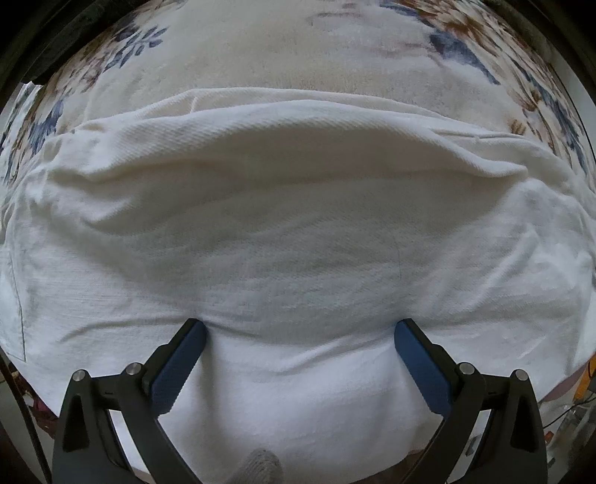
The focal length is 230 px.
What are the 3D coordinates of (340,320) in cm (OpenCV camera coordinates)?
(1.8, 3.0, 9.7)

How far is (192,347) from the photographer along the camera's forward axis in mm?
86

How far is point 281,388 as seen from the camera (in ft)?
0.32

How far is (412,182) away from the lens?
91 millimetres

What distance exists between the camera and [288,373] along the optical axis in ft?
0.32

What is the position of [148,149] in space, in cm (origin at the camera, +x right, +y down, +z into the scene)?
(-6.5, -4.5, 7.6)

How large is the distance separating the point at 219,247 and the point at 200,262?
0.038 feet

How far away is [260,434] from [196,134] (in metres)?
0.15

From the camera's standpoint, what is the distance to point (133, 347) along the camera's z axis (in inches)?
3.78

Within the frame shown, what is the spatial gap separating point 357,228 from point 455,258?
0.184 ft

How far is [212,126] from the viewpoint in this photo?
7.4 centimetres

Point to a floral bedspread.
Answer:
(298, 48)

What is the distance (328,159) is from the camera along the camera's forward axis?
87mm

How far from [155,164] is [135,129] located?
0.02 meters

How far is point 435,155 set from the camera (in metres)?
0.08
